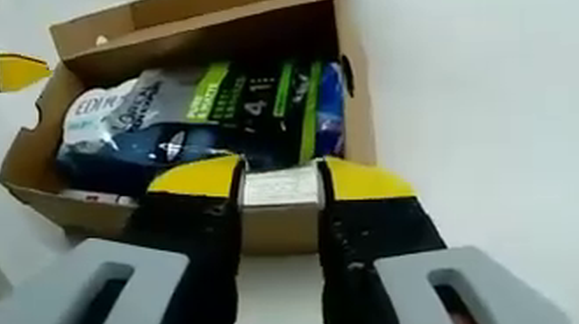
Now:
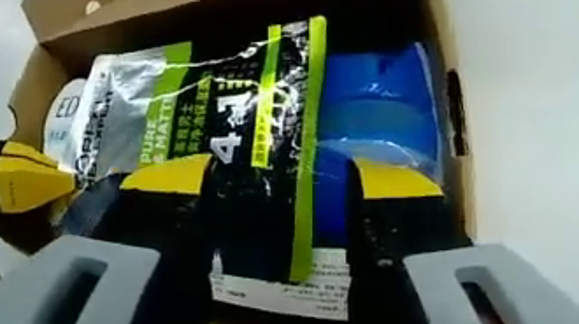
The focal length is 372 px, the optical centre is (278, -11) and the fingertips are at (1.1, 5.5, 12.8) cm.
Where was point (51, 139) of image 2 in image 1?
[71, 129]
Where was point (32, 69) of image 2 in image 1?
[56, 78]
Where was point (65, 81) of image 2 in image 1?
[83, 89]
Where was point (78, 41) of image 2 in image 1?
[91, 60]
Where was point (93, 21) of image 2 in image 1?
[104, 47]
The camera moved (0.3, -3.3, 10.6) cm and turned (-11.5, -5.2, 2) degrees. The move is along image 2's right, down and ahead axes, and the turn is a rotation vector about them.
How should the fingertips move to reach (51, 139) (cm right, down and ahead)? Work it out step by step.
Same point in image 1: (71, 129)
Lens distortion: large, but it has little effect on this depth
Without the rotation = (71, 129) rotated by (11.5, 5.2, -2) degrees = (126, 50)
Parallax in y = 50 - 139 = -89 px
Pixels from centre = 50 - (-11) = 61 px
Depth = (focal length × move down - pixels from centre × move ahead) / parallax = (372 × (-3.3) - 61 × 10.6) / (-89) = (-1227.6 - 646.6) / (-89) = -1874.2 / (-89) = 21.1 cm
Right of the camera ≈ -16.0 cm
Down from the camera ≈ 10.6 cm
Offset = (right, down, depth) - fingertips = (-16.0, 10.6, 21.1) - (1.1, 5.5, 12.8) = (-17.1, 5.1, 8.3) cm
Between the fingers? no
